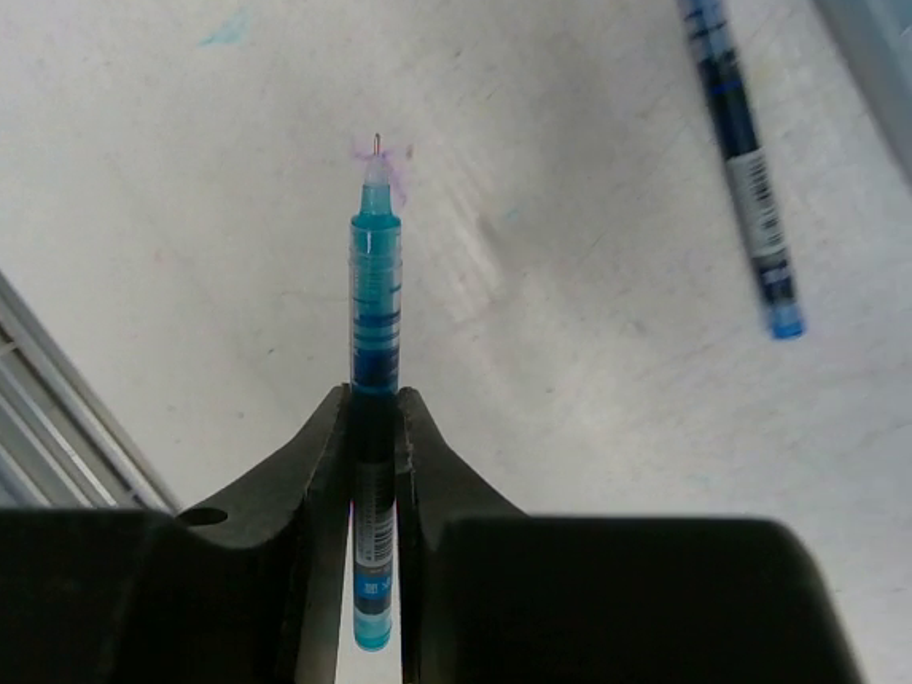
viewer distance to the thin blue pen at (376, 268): 11.5 cm
